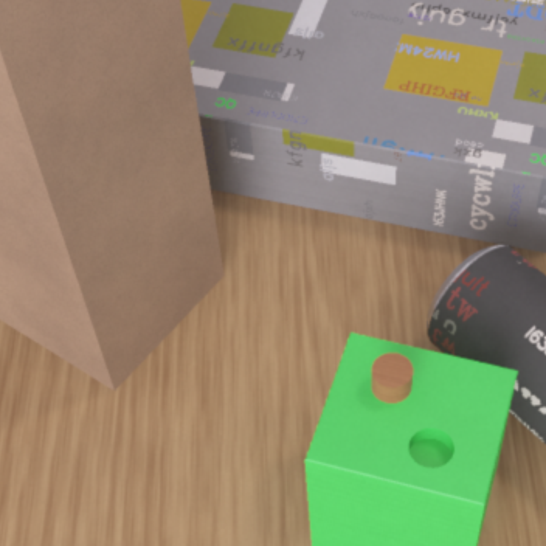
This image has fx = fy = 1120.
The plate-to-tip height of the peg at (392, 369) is 1.0 centimetres.
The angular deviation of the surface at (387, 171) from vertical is 0 degrees.
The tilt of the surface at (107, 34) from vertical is 0 degrees.
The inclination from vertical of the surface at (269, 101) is 90 degrees.
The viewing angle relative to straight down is 39 degrees.
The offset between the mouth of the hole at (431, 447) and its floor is 0.7 centimetres.
